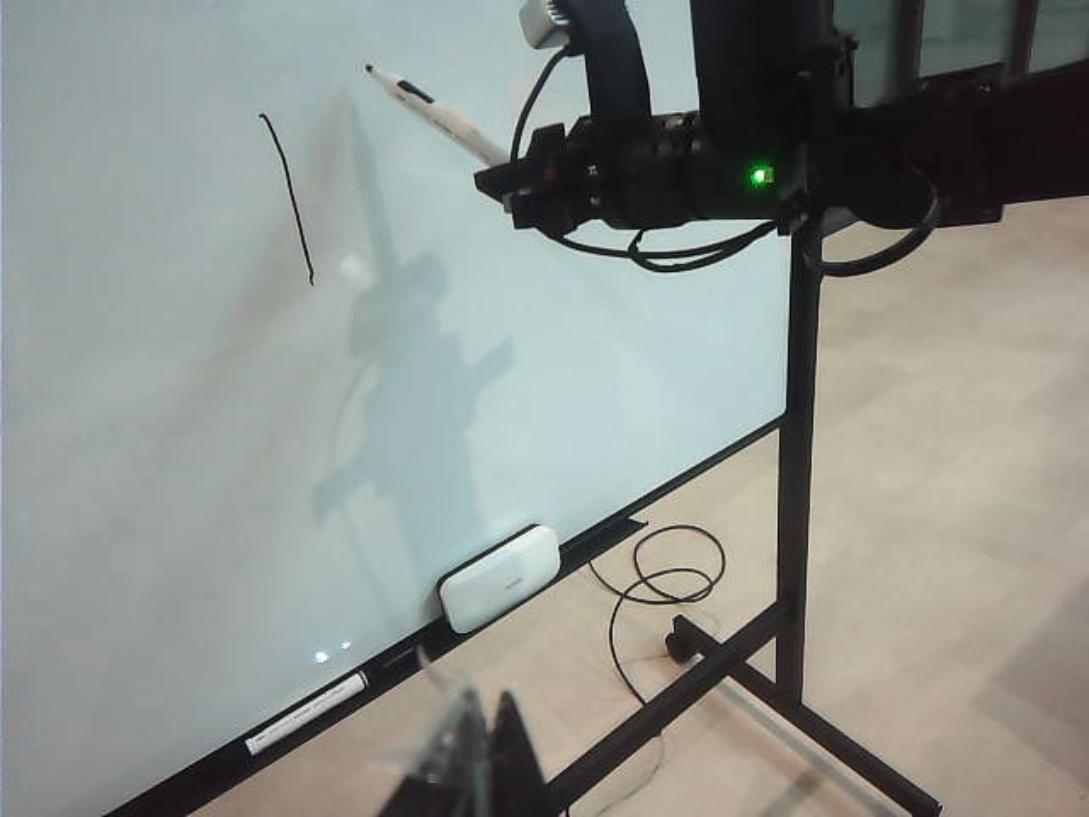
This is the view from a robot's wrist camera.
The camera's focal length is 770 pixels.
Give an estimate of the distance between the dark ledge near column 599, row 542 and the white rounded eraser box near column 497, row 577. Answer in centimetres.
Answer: 14.1 centimetres.
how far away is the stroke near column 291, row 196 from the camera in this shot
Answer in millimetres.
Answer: 538 millimetres.
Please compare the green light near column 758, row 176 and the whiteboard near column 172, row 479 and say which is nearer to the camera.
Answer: The green light.
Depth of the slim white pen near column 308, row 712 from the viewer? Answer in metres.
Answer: 0.674 metres.
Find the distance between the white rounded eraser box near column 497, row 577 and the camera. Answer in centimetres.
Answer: 74.5 centimetres.
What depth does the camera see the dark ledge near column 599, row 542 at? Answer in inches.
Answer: 33.0 inches.
